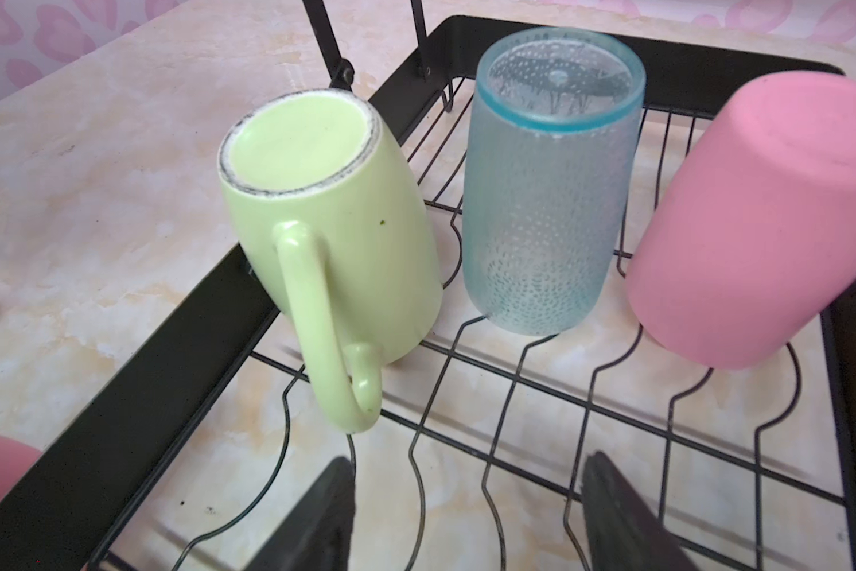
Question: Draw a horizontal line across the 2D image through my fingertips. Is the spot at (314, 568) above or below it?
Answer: below

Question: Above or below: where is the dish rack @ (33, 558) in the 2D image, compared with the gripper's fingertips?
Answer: below

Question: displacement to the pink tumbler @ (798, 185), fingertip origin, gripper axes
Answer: 10.4 centimeters right, 5.3 centimeters up, 5.2 centimeters forward

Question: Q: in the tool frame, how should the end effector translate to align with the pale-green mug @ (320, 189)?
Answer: 4.5 centimeters left, 5.0 centimeters up

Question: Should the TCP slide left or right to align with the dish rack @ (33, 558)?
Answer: left

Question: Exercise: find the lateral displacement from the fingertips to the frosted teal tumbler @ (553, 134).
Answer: 3.0 centimeters right

